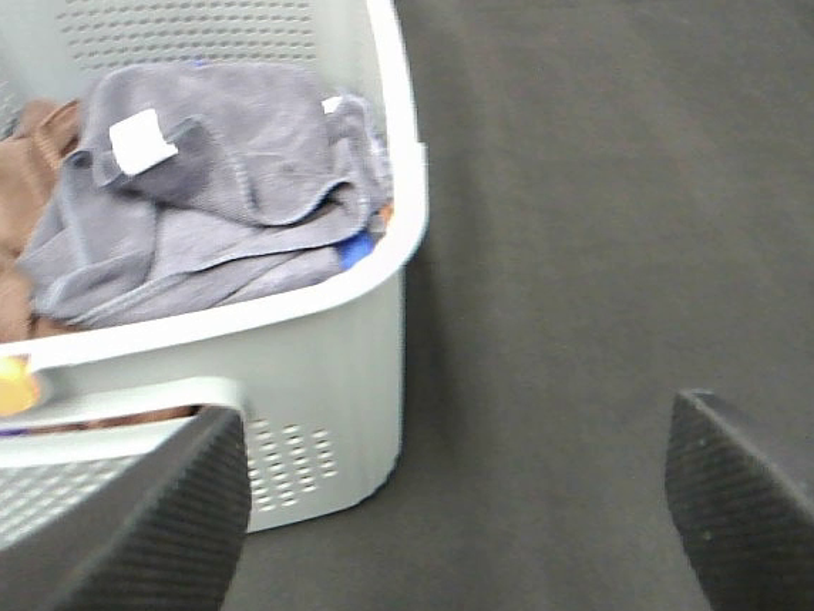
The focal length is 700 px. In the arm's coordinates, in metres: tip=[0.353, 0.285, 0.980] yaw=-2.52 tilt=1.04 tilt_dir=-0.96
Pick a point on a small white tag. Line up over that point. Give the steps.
Small white tag: at (141, 147)
Where the gripper would land: below the image
Error right in the image: about -0.157 m
Error up in the image: about 0.232 m
Image right, in the arm's axes = (cos(yaw), sin(yaw)) = (cos(-2.52), sin(-2.52)) = (-0.813, -0.582)
Image up, in the arm's axes = (-sin(yaw), cos(yaw)) = (0.582, -0.813)
Move = error right * image right + error up * image up = -0.157 * (-0.813, -0.582) + 0.232 * (0.582, -0.813) = (0.263, -0.097) m
Goal = tip + move = (0.353, 0.285) + (0.263, -0.097) = (0.616, 0.188) m
Distance to move = sqrt(0.263^2 + (-0.097)^2) = 0.280 m
Lined up to begin with (within 0.02 m)? 0.280 >= 0.02, so no
